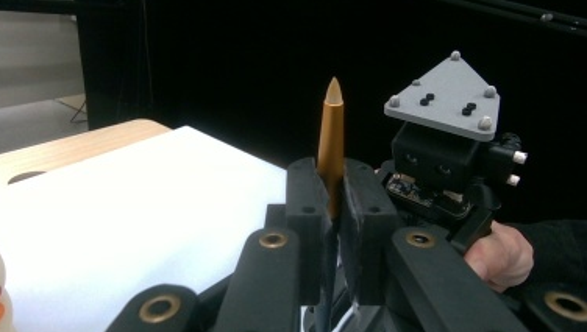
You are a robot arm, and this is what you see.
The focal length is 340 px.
Which is at less depth: the surface at (383, 137) or the surface at (16, 56)? Reply in plain English. Answer: The surface at (383, 137) is closer.
Tell me the distance from the viewpoint to the surface at (142, 178). Give it in centimeters. Reply in plain English. Answer: The depth is 44.1 centimetres.
Compute the depth of the surface at (194, 58) in camera coordinates. Give it in centimeters. Reply in plain English. Answer: It's 127.9 centimetres away.
What's the depth of the surface at (517, 70) in this frame in centimeters? Reply in plain English. Answer: Maybe 86.9 centimetres.
the surface at (61, 106) vs the surface at (161, 257), which is further away
Reply in plain English. Answer: the surface at (61, 106)
